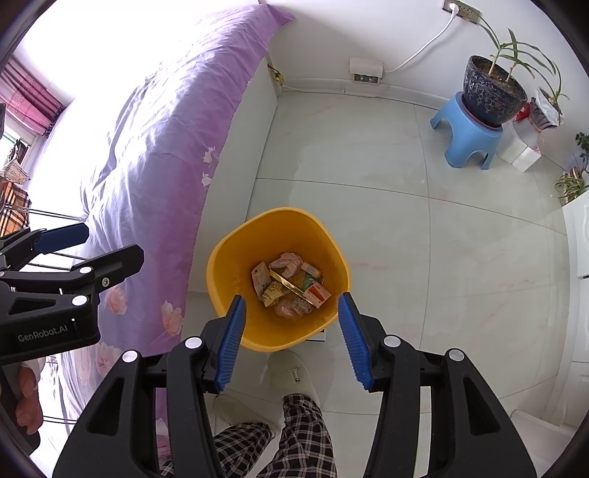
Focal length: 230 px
Q1. Say the depth of pixel (267, 298). (Unit: inches) Format: JSON
A1. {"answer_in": 19.0}

Q2. Where in the image can you see a yellow bin? Format: JSON
A2. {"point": [220, 264]}

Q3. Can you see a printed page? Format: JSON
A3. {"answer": false}

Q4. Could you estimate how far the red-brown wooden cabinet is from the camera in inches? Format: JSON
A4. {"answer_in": null}

